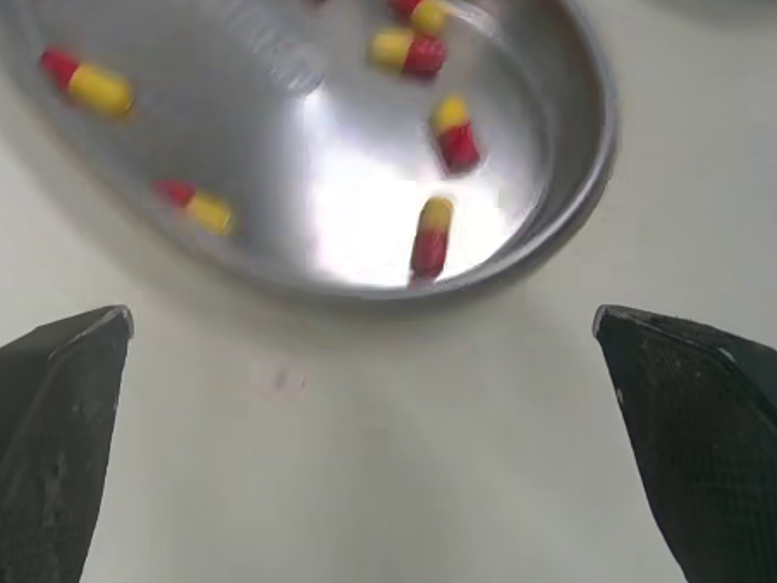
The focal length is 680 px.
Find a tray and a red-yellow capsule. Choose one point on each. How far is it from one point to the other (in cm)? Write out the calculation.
Tray: at (262, 107), depth ≈ 16.9 cm
Red-yellow capsule: at (205, 207), depth ≈ 15.4 cm
Difference across the image ≈ 2.9 cm
Depth difference = 16.9 − 15.4 = 1.5 cm
Straight-line distance = √(difference across the image² + depth difference²) = √(2.9² + 1.5²) = 3.3 cm
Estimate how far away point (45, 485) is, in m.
0.068
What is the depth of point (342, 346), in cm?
15.1
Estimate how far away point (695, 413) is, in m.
0.077
